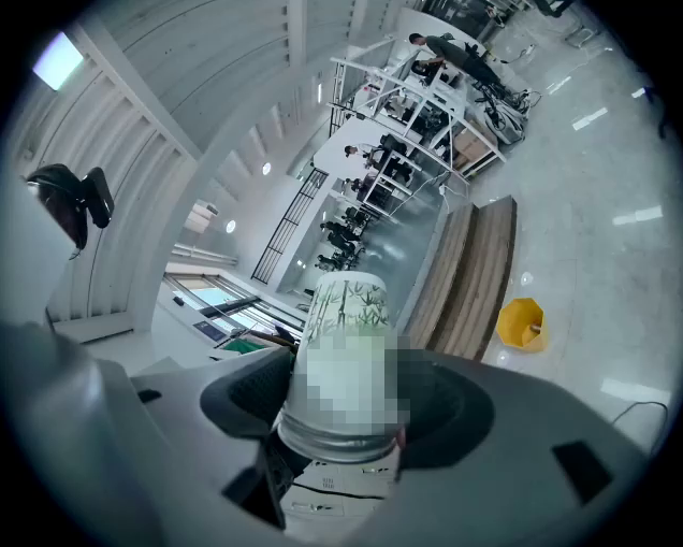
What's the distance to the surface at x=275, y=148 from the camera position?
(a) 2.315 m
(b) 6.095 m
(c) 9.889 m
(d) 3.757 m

b

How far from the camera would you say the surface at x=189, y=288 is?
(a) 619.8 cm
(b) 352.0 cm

b

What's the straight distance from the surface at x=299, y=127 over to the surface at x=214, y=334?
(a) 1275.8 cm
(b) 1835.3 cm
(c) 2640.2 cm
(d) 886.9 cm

d

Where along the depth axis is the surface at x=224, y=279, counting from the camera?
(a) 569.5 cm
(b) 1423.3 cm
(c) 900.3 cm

a

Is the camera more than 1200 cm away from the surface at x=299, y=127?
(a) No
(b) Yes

a

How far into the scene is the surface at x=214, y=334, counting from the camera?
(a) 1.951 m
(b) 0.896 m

a

